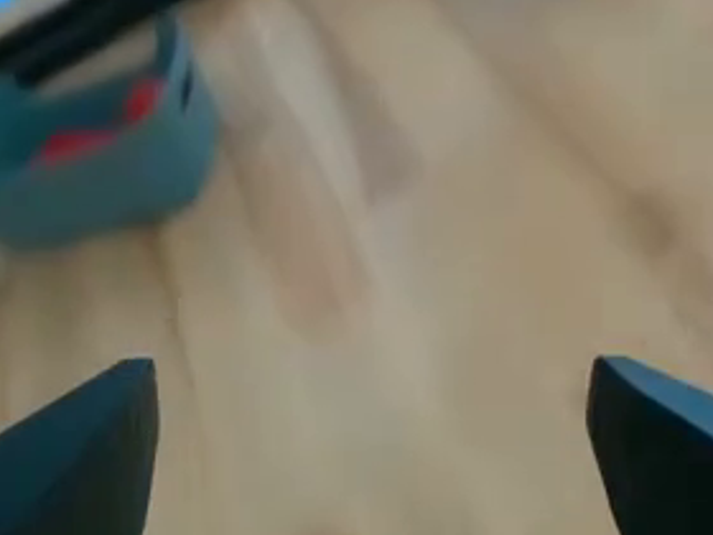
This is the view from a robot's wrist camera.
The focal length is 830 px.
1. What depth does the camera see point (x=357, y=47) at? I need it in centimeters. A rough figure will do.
46 centimeters
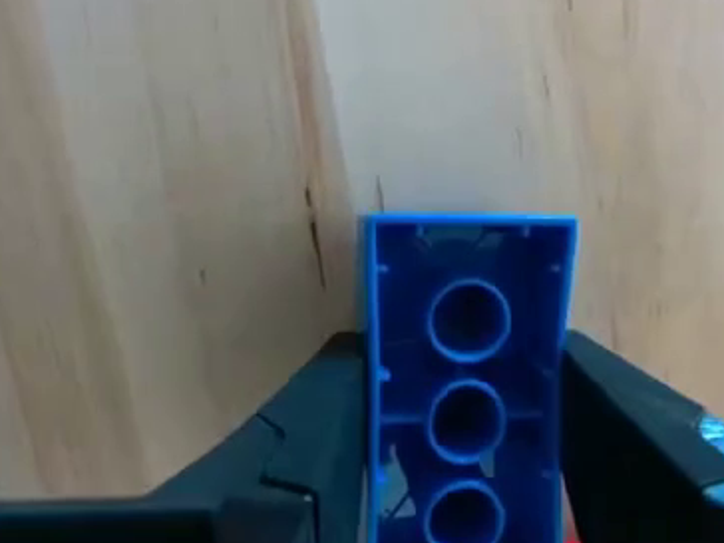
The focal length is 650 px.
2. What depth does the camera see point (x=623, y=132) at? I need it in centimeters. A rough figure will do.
12 centimeters
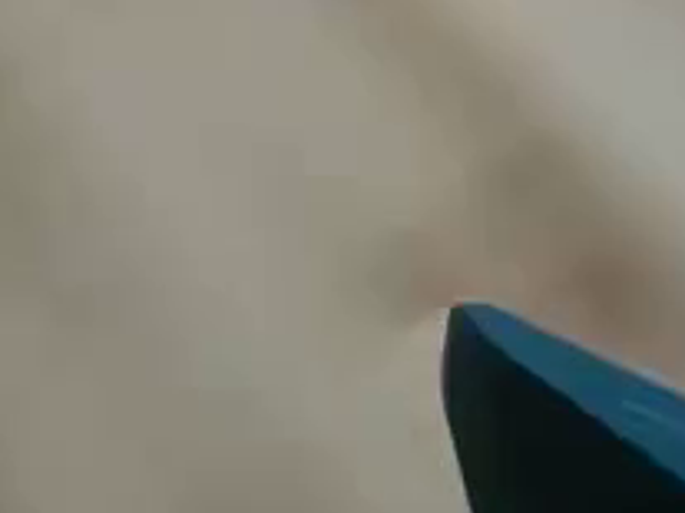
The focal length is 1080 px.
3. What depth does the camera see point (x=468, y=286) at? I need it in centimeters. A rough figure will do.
28 centimeters
